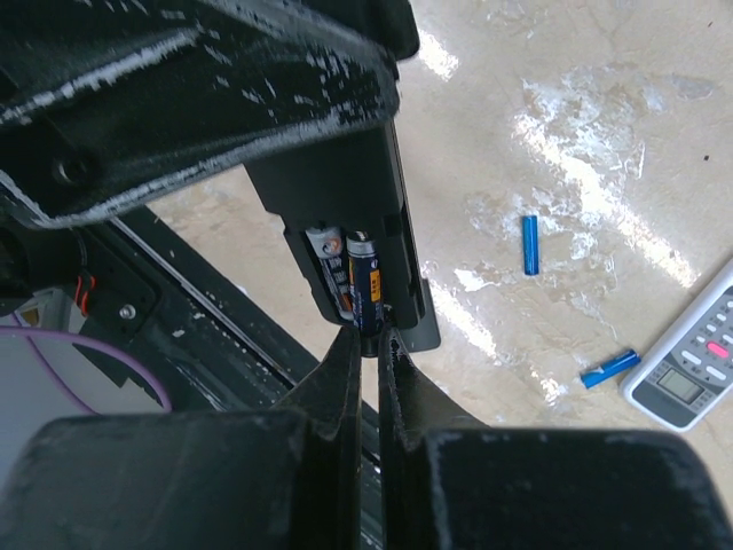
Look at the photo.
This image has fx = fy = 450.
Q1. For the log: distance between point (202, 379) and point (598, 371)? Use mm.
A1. 338 millimetres

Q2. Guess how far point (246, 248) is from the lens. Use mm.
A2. 383 millimetres

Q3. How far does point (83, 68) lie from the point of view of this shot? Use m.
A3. 0.081 metres

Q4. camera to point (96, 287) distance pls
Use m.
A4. 0.414 metres

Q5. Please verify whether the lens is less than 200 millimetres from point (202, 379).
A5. No

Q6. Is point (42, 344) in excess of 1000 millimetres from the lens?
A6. No

